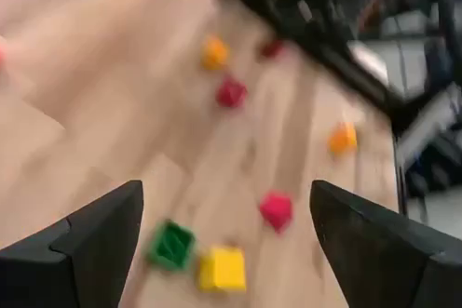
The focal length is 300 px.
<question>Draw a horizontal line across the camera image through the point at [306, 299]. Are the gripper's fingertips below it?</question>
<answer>Nope.</answer>
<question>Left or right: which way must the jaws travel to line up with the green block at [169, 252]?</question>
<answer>Hmm, left.</answer>
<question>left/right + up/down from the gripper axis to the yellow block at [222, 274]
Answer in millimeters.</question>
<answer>Go 6 millimeters right and 129 millimeters down.</answer>
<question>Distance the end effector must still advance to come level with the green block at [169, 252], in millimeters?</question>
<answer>Around 104 millimeters to go.</answer>
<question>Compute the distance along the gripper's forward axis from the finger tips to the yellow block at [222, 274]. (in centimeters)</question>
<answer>Something like 10 centimeters.</answer>
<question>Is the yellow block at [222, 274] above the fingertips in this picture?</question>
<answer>Nope.</answer>
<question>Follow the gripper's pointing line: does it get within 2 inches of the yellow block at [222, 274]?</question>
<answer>nope</answer>
